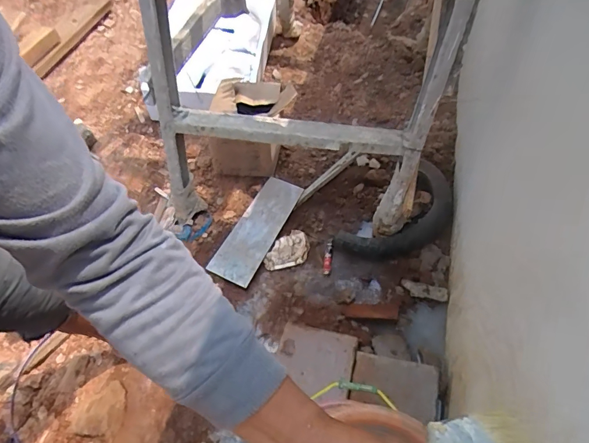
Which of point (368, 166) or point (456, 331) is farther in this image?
point (368, 166)

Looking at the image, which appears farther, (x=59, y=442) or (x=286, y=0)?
(x=286, y=0)

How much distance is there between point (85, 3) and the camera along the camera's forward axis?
2381mm

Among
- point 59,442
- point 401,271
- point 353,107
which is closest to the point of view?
point 59,442

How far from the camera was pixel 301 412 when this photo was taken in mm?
308

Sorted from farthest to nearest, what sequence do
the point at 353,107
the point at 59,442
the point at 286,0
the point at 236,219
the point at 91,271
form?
the point at 286,0, the point at 353,107, the point at 236,219, the point at 59,442, the point at 91,271

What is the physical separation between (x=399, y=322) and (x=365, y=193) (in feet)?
1.65

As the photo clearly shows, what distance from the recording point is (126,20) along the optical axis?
88.79 inches

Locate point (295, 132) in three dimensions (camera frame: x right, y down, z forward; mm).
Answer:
(2, -238, 1073)

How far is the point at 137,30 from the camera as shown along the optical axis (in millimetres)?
2173

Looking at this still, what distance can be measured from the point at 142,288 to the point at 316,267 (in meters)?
1.03

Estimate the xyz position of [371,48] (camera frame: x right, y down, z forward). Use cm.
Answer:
(38.4, -86.6, 201.8)

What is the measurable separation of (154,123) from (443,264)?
1279 mm

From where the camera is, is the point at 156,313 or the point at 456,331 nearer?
the point at 156,313

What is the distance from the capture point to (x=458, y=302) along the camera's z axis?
1.00 meters

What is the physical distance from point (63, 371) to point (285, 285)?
26.08 inches

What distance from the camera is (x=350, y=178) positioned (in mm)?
1518

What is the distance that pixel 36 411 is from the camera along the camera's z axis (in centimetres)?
104.6

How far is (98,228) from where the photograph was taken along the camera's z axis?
0.27 m

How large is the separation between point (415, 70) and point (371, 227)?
2.931 feet

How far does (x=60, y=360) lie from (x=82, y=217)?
3.577 feet

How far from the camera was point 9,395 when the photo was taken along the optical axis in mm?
1082

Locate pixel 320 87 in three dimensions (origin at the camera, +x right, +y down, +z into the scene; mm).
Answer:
(124, -626, 1877)
